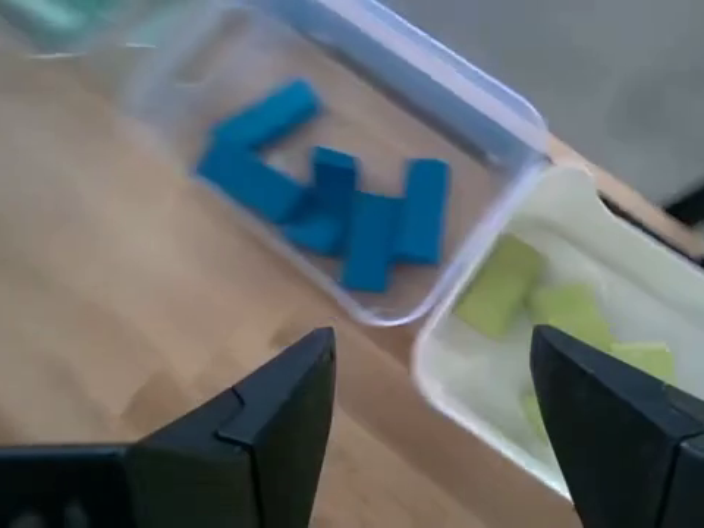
[request] I need to know if the blue blocks at (354, 220) is closer than 13 centimeters to the camera. Return JSON.
[reply] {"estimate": false}
[request] Give me the range from the camera to the spot at (345, 427). Give it in centimeters. No need to be exact. Return JSON.
[reply] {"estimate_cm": 30}
[request] what's the real distance the blue blocks at (354, 220) to the spot at (575, 57)
Give it in centimeters. No need to be exact. Return JSON.
[reply] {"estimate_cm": 119}
[request] Which is further into the scene, the spot at (355, 462) or the spot at (297, 367)? Return JSON.
[reply] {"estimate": "spot at (355, 462)"}
[request] I'd like to know which is nearer the camera: the spot at (575, 57) or the spot at (563, 260). Return JSON.
[reply] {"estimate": "spot at (563, 260)"}
[request] Please report the distance between the lens and the spot at (518, 409). Give it in centimeters. No need to be exact. Return JSON.
[reply] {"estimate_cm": 30}
